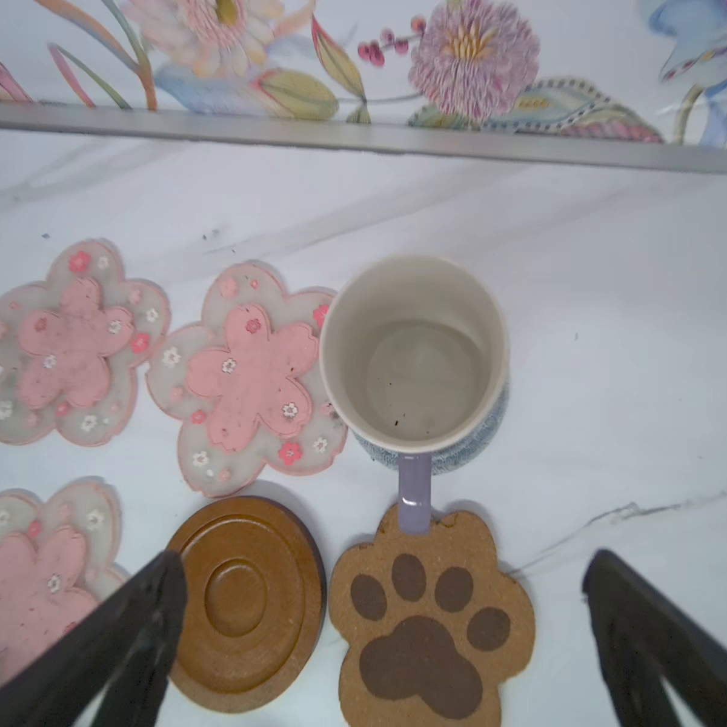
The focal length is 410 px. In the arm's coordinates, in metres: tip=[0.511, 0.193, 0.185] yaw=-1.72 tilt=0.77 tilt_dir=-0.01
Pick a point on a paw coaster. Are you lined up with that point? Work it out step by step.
Paw coaster: pixel (431, 622)
Going straight down, the gripper lands at: (406, 526)
Offset right in the image ~ 0.008 m
Offset up in the image ~ -0.054 m
Image right, in the arm's axes = (cos(yaw), sin(yaw)) = (cos(-1.72), sin(-1.72)) = (-0.149, -0.989)
Image up, in the arm's axes = (-sin(yaw), cos(yaw)) = (0.989, -0.149)
Move = offset right * image right + offset up * image up = 0.008 * (-0.149, -0.989) + (-0.054) * (0.989, -0.149) = (-0.055, 0.000) m
Target = tip + move = (0.511, 0.193) + (-0.055, 0.000) = (0.456, 0.193) m
Length of the move = sqrt((-0.055)**2 + 0.000**2) = 0.055 m
Lined up (within 0.02 m)? 0.055 >= 0.02, so no
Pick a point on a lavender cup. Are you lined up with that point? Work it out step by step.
Lavender cup: pixel (412, 352)
Going straight down, the gripper lands at: (406, 526)
Offset right in the image ~ 0.003 m
Offset up in the image ~ 0.094 m
Image right, in the arm's axes = (cos(yaw), sin(yaw)) = (cos(-1.72), sin(-1.72)) = (-0.149, -0.989)
Image up, in the arm's axes = (-sin(yaw), cos(yaw)) = (0.989, -0.149)
Move = offset right * image right + offset up * image up = 0.003 * (-0.149, -0.989) + 0.094 * (0.989, -0.149) = (0.093, -0.017) m
Target = tip + move = (0.511, 0.193) + (0.093, -0.017) = (0.604, 0.176) m
Length of the move = sqrt(0.093**2 + (-0.017)**2) = 0.095 m
Lined up (within 0.02 m)? 0.095 >= 0.02, so no
